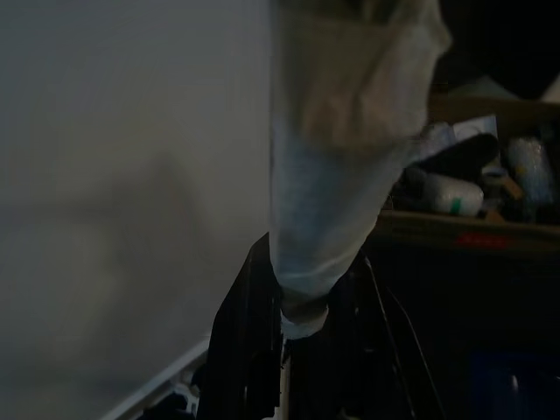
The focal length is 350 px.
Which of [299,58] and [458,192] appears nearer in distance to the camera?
[299,58]

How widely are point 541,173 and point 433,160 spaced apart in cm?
21.9

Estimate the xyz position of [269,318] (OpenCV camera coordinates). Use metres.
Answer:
(-0.002, 0.020, 0.067)

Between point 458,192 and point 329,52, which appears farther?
point 458,192

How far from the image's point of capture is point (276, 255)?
6.7cm

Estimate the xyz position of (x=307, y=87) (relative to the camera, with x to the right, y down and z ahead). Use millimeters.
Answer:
(4, -18, 51)

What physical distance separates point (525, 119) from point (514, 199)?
0.632 ft

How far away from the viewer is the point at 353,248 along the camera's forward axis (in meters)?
0.065

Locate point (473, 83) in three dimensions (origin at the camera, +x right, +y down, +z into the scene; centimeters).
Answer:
(55.0, -36.8, 98.6)

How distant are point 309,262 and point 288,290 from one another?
14 mm

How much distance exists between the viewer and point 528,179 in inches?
28.70

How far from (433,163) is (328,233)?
30.04 inches

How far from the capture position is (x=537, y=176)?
28.51 inches

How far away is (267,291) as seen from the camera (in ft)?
0.233

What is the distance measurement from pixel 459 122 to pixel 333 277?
0.852 meters

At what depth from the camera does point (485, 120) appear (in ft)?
2.529

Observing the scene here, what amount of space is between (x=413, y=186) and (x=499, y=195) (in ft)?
0.561

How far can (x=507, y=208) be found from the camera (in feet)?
2.396

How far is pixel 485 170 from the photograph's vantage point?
0.709 metres

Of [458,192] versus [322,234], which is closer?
[322,234]

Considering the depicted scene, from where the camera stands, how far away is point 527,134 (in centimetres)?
78.6
